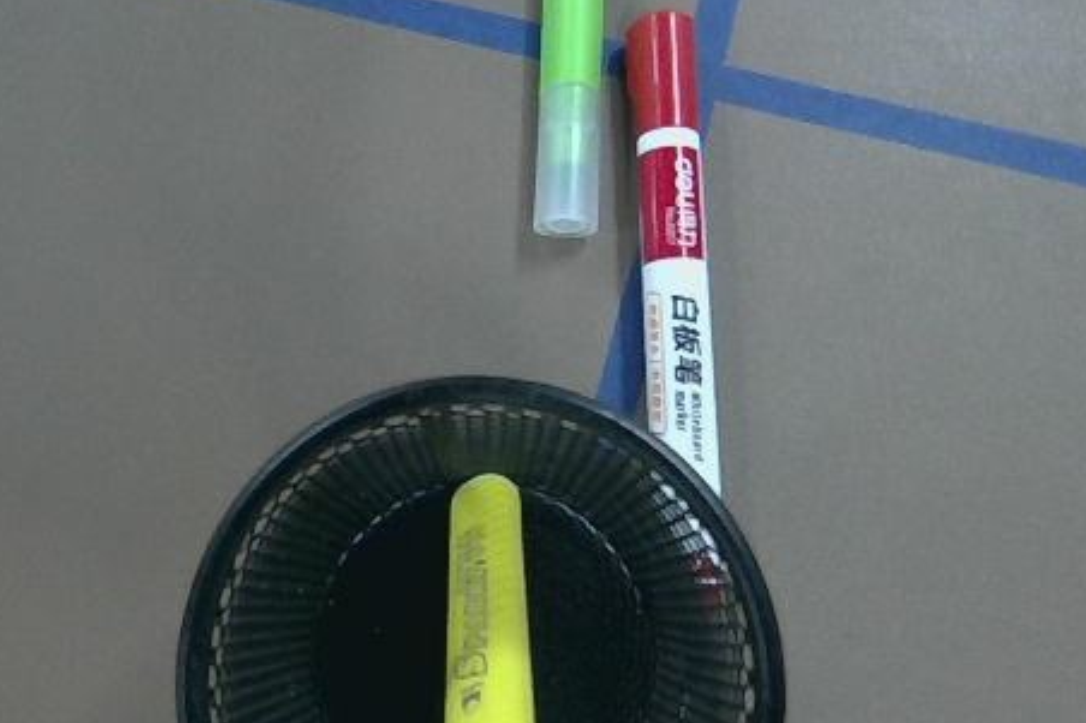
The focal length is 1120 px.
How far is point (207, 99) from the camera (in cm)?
29.3
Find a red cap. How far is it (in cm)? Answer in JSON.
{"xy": [659, 44], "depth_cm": 27.5}
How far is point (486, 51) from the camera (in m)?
0.292
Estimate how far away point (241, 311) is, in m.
0.280
